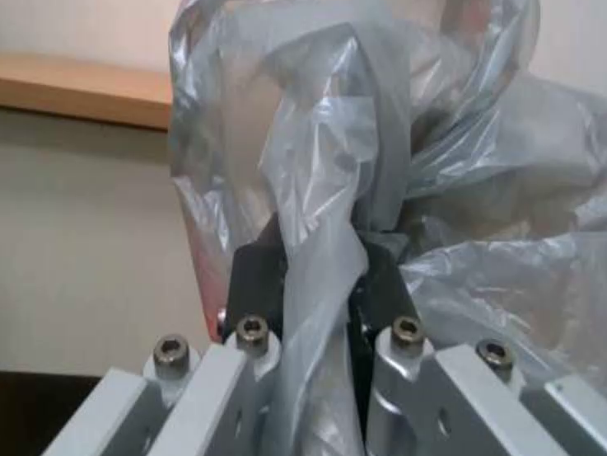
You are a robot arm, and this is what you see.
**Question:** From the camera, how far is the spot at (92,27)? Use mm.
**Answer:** roughly 528 millimeters

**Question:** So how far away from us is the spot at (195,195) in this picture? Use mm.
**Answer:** roughly 149 millimeters

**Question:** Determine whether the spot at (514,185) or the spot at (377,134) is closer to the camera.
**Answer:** the spot at (377,134)

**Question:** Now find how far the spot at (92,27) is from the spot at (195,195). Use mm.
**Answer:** roughly 492 millimeters

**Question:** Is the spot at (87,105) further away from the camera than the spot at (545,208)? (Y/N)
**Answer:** Y

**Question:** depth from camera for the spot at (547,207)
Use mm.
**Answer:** roughly 157 millimeters

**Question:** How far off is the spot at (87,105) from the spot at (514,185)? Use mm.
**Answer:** roughly 209 millimeters

